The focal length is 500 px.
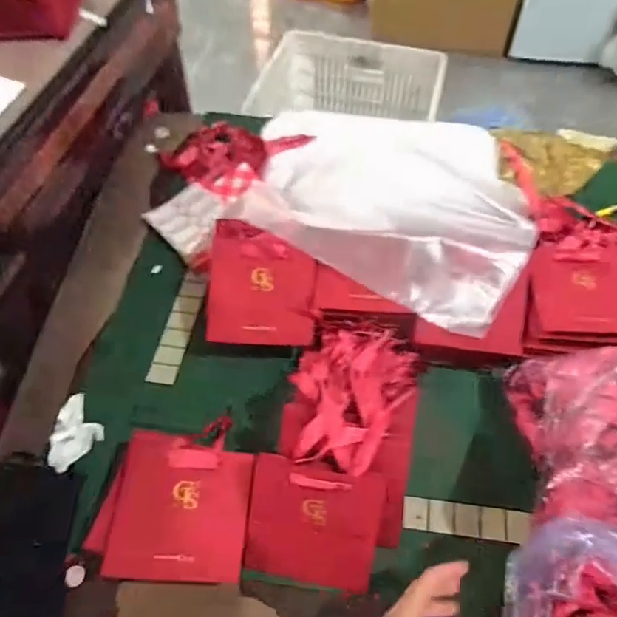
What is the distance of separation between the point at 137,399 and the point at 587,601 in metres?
0.588

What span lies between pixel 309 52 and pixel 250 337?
1165 millimetres

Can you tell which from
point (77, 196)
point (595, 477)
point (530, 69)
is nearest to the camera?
point (595, 477)

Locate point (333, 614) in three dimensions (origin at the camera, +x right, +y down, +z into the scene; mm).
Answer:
(28, 343, 507)

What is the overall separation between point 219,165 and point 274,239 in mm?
318

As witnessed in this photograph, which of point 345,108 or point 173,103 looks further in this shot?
point 345,108

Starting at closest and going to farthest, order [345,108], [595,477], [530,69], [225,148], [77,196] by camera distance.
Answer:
[595,477]
[77,196]
[225,148]
[345,108]
[530,69]

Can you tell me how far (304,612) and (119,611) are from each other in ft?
0.655

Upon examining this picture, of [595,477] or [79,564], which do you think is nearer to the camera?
[595,477]

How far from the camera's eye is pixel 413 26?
2.390 meters

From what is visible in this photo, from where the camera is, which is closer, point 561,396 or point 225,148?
point 561,396

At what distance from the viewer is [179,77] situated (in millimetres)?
1061

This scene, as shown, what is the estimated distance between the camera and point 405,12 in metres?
2.381

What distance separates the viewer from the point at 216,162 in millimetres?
938

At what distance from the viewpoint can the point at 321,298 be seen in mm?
682

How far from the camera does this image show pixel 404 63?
151.9cm

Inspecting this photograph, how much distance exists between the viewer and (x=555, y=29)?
2062mm

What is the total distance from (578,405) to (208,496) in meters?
0.418

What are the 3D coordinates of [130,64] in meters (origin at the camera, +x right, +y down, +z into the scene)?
(-0.264, -0.355, 0.829)

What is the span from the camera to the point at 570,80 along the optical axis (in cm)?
214.3

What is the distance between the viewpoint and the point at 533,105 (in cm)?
222.4

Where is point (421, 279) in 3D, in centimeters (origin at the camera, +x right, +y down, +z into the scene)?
(15.1, -3.3, 66.2)

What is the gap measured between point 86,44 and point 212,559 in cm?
65.2
